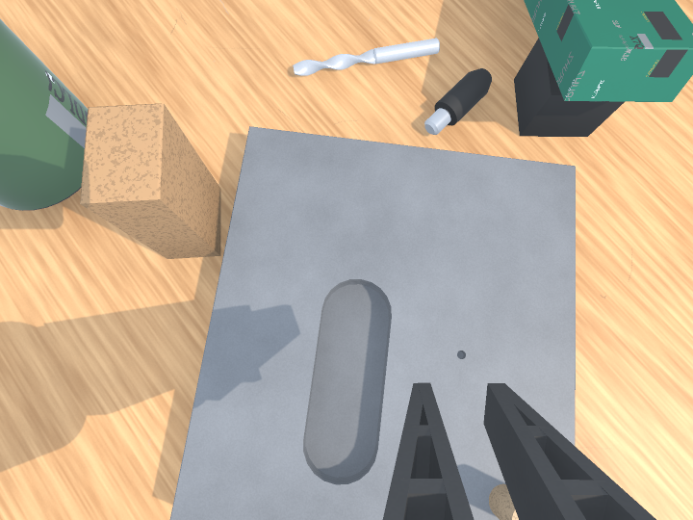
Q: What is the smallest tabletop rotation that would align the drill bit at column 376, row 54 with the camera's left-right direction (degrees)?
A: 12°
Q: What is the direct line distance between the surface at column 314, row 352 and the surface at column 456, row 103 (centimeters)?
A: 15.9 cm
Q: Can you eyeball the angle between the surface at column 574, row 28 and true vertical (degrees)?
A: 0°
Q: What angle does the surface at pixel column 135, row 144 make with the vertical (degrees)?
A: 90°
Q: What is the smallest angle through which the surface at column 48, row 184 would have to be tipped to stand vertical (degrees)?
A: 0°
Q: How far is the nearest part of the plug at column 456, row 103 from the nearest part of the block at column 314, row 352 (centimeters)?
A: 1.8 cm
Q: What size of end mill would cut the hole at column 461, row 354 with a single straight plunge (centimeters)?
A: 0.4 cm
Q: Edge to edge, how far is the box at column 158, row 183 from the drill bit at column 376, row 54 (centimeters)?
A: 8.3 cm
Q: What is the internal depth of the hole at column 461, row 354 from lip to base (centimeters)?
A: 0.4 cm
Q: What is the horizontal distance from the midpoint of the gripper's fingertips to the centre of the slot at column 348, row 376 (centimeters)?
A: 2.8 cm
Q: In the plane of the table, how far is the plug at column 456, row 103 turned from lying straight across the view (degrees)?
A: 46°
